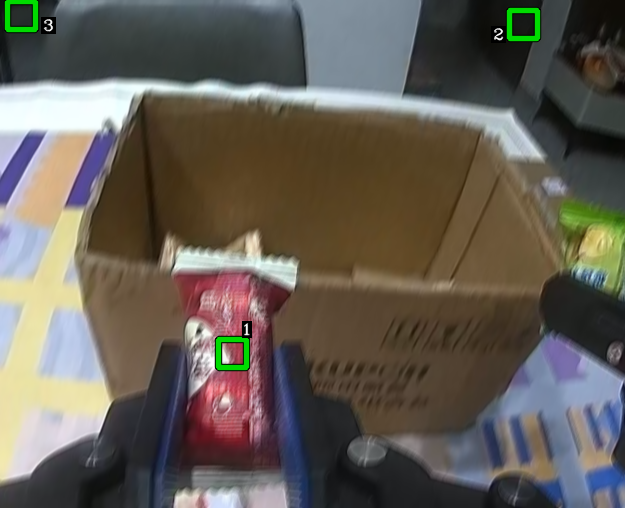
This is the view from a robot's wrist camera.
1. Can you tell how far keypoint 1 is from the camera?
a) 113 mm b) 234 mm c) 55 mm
a
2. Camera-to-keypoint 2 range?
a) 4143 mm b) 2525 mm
b
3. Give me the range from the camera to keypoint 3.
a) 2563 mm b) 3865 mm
a
